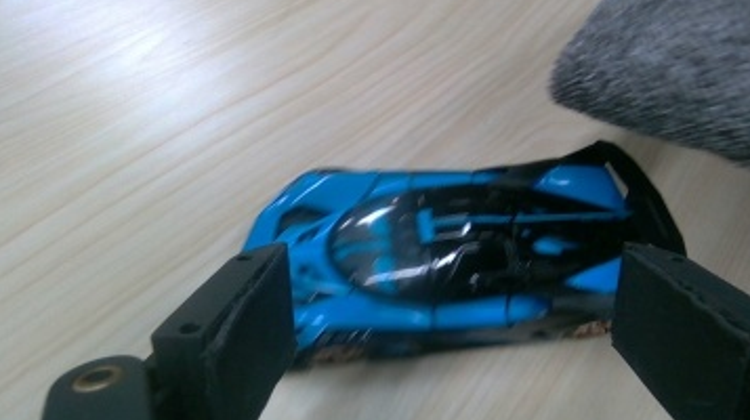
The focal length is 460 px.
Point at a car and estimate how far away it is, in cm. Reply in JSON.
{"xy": [448, 259], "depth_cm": 14.7}
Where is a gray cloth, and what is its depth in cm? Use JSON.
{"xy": [709, 68], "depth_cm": 13.0}
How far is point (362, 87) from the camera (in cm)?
22.2
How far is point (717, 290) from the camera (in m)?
0.075
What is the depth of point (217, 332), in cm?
7.1
